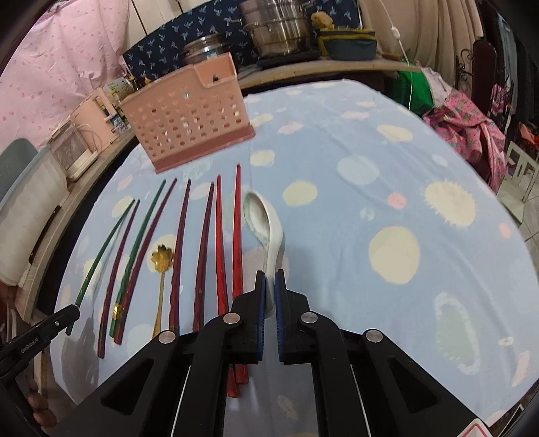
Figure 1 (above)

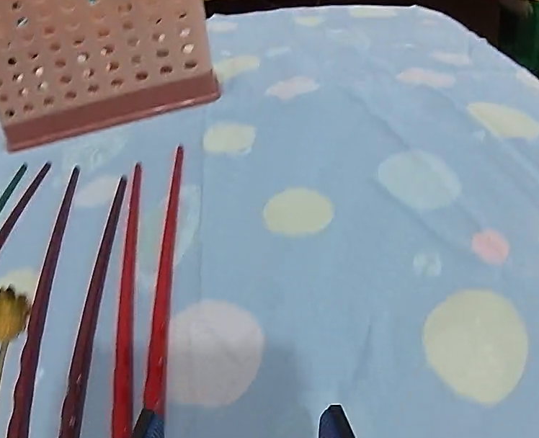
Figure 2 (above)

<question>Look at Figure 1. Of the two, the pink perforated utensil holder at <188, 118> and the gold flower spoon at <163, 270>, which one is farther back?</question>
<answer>The pink perforated utensil holder</answer>
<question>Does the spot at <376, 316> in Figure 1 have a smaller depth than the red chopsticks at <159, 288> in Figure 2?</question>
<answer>Yes</answer>
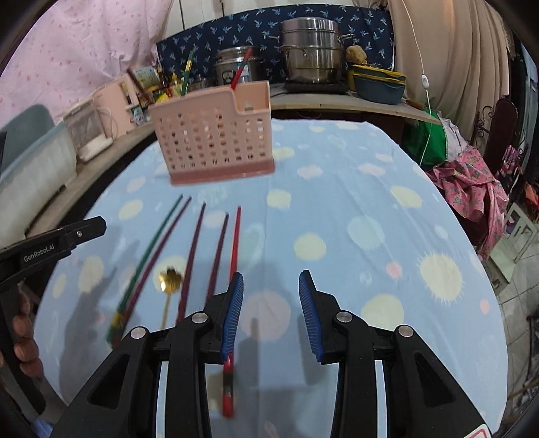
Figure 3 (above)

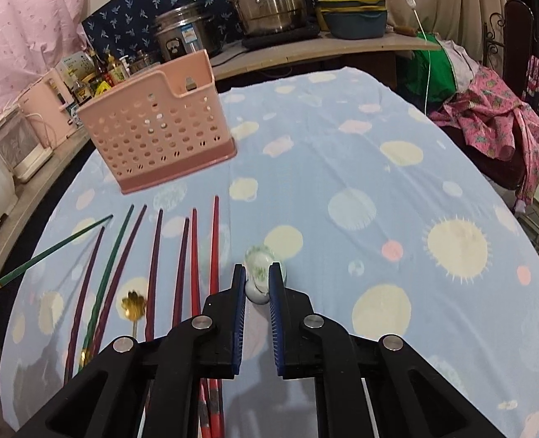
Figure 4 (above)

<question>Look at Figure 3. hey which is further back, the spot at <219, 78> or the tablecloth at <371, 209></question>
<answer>The spot at <219, 78></answer>
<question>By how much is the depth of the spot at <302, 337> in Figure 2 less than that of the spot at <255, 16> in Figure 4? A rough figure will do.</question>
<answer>51 centimetres</answer>
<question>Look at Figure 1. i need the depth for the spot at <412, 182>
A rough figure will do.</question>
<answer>18 centimetres</answer>
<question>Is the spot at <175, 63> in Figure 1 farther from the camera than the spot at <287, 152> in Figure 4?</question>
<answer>Yes</answer>
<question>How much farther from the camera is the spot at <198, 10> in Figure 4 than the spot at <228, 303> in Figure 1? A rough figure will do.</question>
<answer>58 centimetres</answer>
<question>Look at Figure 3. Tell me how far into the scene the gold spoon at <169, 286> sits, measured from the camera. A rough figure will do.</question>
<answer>19 centimetres</answer>
